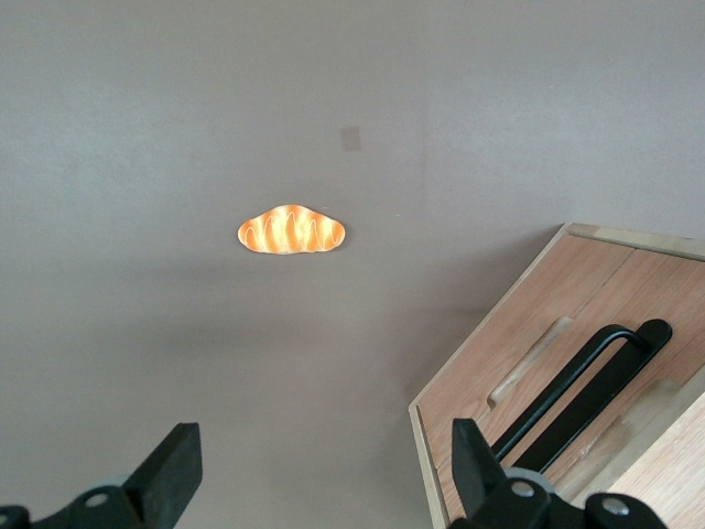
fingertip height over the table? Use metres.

The tips are 0.418 meters up.

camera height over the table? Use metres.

It's 0.570 meters up.

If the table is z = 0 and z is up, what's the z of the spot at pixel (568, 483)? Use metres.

It's 0.293 meters up.

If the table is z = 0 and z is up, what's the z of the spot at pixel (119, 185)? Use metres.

Its height is 0.000 meters.

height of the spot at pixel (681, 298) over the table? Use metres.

Its height is 0.253 meters.

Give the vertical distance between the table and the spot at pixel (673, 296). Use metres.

It's 0.244 meters up.

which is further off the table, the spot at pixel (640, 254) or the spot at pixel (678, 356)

The spot at pixel (678, 356) is higher.

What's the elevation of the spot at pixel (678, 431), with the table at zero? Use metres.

It's 0.324 meters up.

